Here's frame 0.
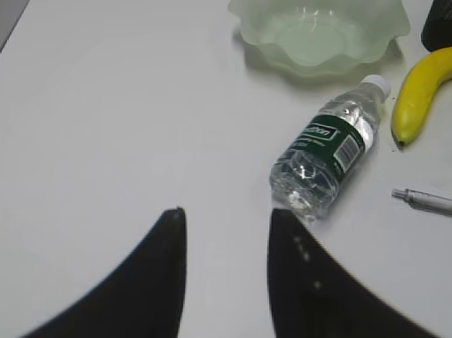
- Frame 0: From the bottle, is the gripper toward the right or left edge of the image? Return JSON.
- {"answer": "left"}
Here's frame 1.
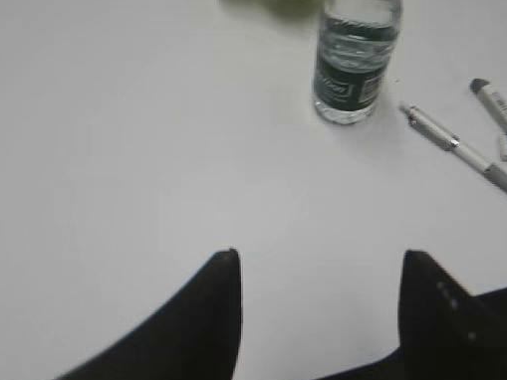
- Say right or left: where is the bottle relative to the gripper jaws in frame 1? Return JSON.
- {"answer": "right"}
